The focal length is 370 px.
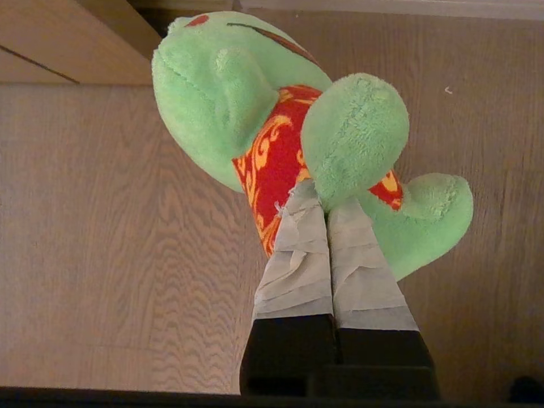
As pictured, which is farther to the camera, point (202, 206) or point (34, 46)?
point (202, 206)

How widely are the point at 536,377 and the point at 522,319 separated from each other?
98 mm

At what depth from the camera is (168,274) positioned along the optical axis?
619 millimetres

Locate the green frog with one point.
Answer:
[285,124]

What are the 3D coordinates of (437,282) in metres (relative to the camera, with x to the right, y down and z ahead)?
(0.265, 0.126, 0.577)

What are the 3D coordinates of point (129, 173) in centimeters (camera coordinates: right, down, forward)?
(-23.6, -5.1, 61.9)

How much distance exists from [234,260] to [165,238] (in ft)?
0.400

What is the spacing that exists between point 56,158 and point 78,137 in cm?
5.3

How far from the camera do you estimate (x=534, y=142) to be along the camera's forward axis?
55.8 centimetres

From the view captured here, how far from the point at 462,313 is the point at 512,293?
8.6cm

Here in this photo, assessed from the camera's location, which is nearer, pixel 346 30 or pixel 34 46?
pixel 34 46

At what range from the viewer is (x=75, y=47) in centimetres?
42.1

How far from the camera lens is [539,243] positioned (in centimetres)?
56.2

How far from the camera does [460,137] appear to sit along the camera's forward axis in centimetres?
56.8

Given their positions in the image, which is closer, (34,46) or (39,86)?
(34,46)

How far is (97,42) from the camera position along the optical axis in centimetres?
40.2

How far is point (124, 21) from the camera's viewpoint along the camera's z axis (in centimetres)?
39.7

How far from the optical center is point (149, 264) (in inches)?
24.46
